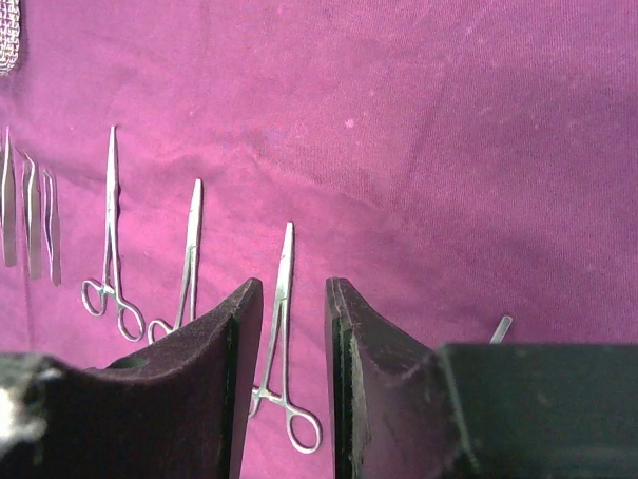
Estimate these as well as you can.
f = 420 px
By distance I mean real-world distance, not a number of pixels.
The direct distance between point [312, 102] and point [293, 433] works out to 0.192 m.
Measured point to point, point [199, 356] and point [244, 333] are 0.027 m apart.
In the comparison between point [46, 22] and point [312, 102], the closer to the camera is point [312, 102].
Point [312, 425] and point [606, 421] sit about 0.236 m from each other.
